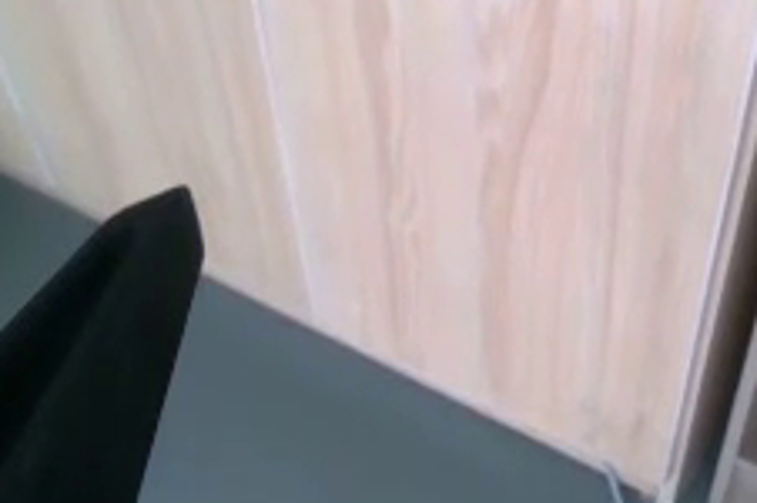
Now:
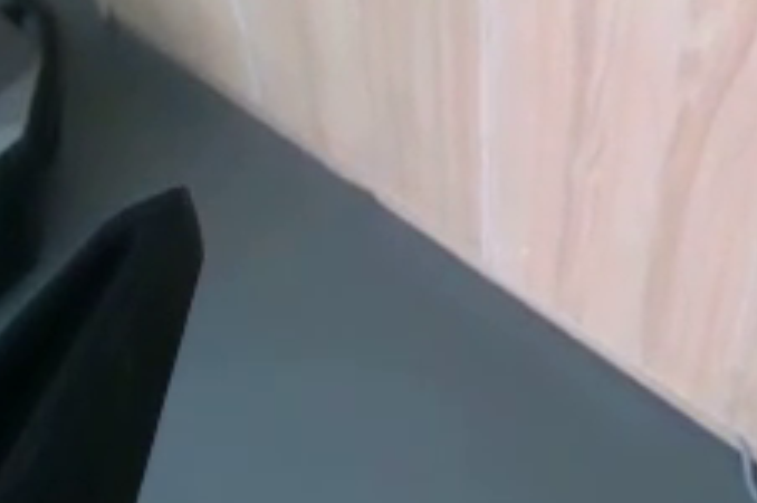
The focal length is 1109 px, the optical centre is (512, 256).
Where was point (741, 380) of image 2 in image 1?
[594, 407]
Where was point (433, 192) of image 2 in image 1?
[252, 257]
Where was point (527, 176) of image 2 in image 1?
[344, 231]
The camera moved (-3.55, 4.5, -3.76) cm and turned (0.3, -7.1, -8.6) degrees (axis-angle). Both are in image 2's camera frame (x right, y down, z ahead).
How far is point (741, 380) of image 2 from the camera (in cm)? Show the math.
Match in image 1: (594, 407)
Lens distortion: small
With the camera's turn undone = (594, 407) rotated by (-0.3, 7.1, 8.6) degrees = (709, 436)
Parallax in y = 436 - 380 = 56 px
Pixels from centre = 436 - 256 = 180 px
Depth = (focal length × move down - pixels from centre × move ahead) / parallax = (1109 × 4.5 - 180 × (-3.76)) / 56 = (4990.5 - (-676.8)) / 56 = 5667.3 / 56 = 101.2 cm
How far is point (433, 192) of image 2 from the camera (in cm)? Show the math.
Match in image 1: (252, 257)
Lens distortion: small
With the camera's turn undone = (252, 257) rotated by (-0.3, 7.1, 8.6) degrees = (395, 235)
Parallax in y = 235 - 192 = 43 px
Pixels from centre = 235 - 256 = -21 px
Depth = (focal length × move down - pixels from centre × move ahead) / parallax = (1109 × 4.5 - (-21) × (-3.76)) / 43 = (4990.5 - 78.96) / 43 = 4911.54 / 43 = 114.2 cm
